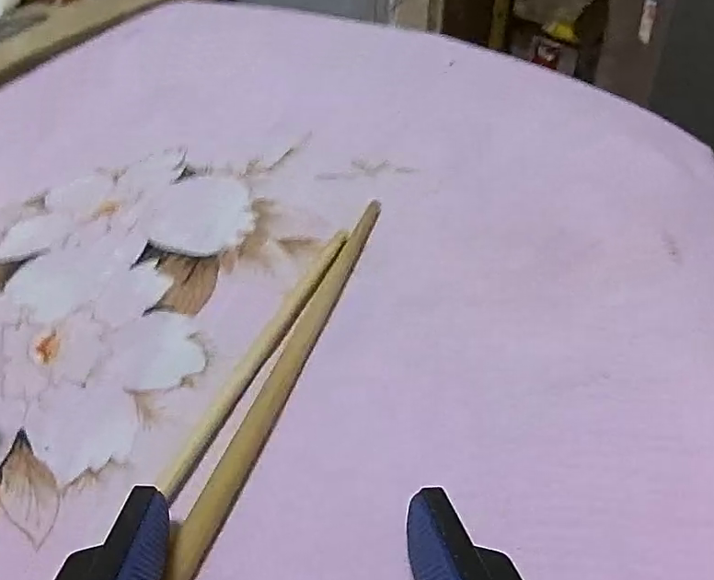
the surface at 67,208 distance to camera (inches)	8.4
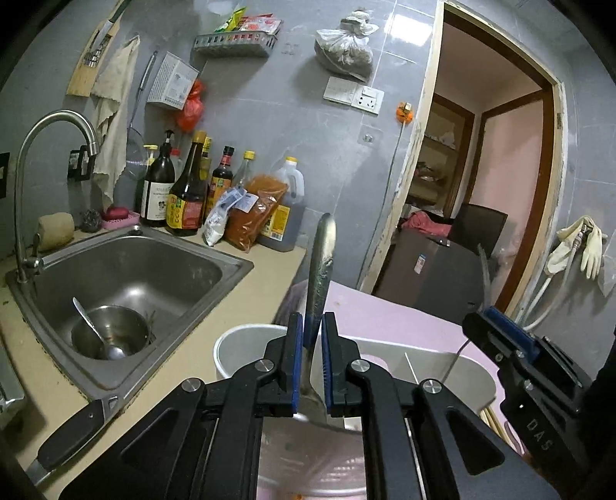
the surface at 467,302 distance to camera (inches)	44.5
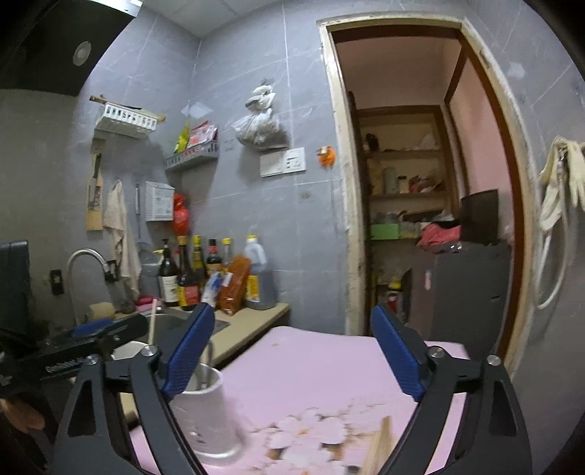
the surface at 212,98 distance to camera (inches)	35.1
